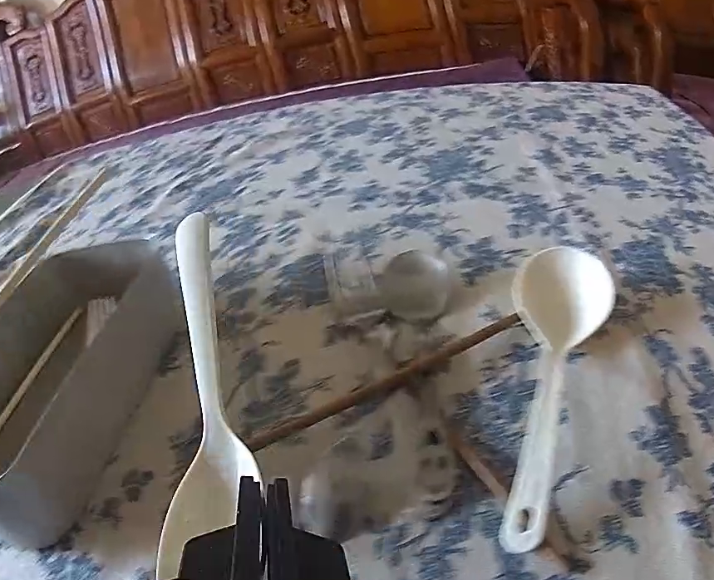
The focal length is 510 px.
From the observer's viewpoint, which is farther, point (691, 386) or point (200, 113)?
point (200, 113)

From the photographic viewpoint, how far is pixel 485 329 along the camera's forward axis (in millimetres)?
276

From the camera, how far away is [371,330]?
292 mm

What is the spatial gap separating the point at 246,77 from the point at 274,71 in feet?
0.28

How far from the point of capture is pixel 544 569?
0.540 feet

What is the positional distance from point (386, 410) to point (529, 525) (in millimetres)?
92

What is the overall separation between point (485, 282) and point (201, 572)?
0.867ft

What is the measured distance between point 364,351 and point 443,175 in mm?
224

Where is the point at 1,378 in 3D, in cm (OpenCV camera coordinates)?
(-24.3, 5.5, 28.7)

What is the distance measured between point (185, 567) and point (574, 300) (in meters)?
0.24

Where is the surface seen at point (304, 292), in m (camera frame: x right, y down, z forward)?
(-0.034, 0.001, 0.333)

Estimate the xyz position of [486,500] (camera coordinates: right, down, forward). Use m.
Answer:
(0.056, 0.084, 0.194)

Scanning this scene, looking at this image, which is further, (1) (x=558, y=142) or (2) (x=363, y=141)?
(2) (x=363, y=141)

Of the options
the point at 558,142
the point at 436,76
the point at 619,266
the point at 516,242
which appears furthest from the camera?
the point at 436,76

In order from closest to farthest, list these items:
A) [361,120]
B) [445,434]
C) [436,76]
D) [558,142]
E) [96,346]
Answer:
1. [445,434]
2. [96,346]
3. [558,142]
4. [361,120]
5. [436,76]

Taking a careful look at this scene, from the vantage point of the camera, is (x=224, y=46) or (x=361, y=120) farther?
(x=224, y=46)

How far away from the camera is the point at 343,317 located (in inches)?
12.00

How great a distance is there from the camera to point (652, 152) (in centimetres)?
44.0

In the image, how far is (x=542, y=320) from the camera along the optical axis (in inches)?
10.35

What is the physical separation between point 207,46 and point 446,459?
4.631ft

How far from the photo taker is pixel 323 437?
235 millimetres

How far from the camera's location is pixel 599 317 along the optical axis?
0.25 m

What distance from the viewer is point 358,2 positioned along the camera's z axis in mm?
1200
